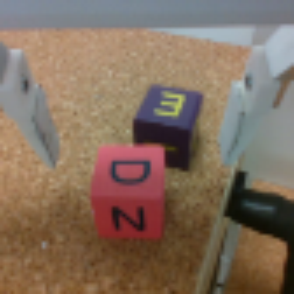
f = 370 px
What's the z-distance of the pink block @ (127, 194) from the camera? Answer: The pink block @ (127, 194) sits about 17.1 cm away.
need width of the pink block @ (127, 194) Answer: It's about 3.3 cm across.
